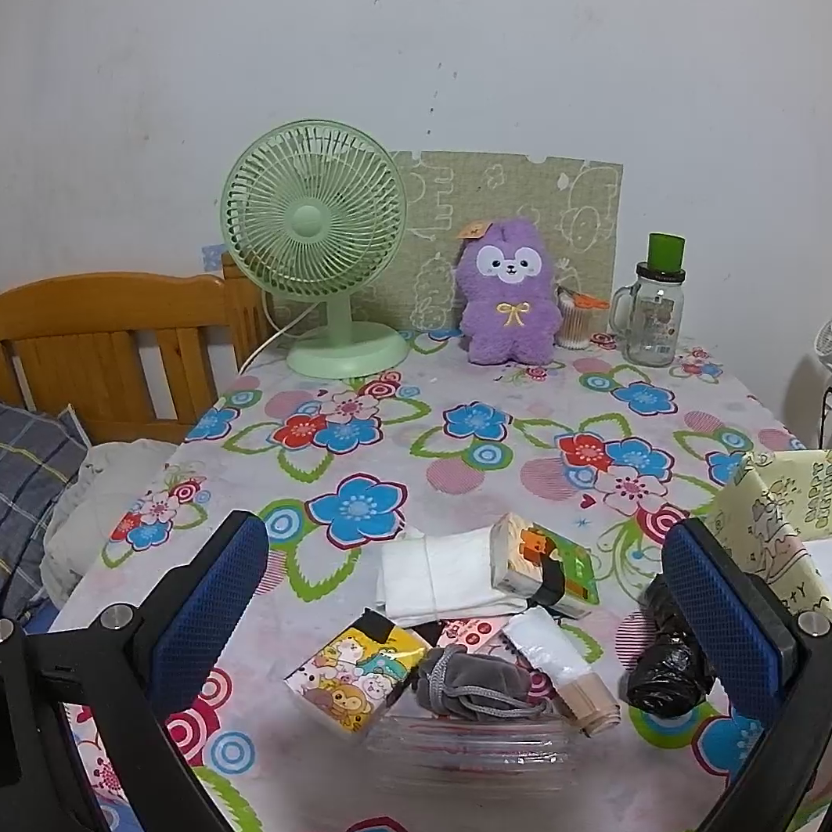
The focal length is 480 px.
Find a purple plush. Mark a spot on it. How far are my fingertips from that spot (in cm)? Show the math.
Where the fingertips would meet: pixel (462, 503), depth ≈ 13.1 cm
Purple plush: pixel (508, 292), depth ≈ 64.1 cm
Ahead = object depth - fingertip depth = 64.1 - 13.1 = 51.0 cm
Right of the fingertips ≈ 6.0 cm
Down from the fingertips ≈ -15.0 cm
Distance = √(ahead² + right² + down²) = √(51.0² + 6.0² + (-15.0)²) = 53.5 cm
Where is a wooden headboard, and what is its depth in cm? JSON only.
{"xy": [91, 331], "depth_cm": 72.0}
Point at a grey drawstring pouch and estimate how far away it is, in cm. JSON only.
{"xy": [477, 678], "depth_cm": 20.4}
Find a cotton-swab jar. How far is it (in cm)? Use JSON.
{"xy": [577, 323], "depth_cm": 70.2}
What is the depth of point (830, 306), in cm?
77.3
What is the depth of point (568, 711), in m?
0.209
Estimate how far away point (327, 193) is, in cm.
47.7
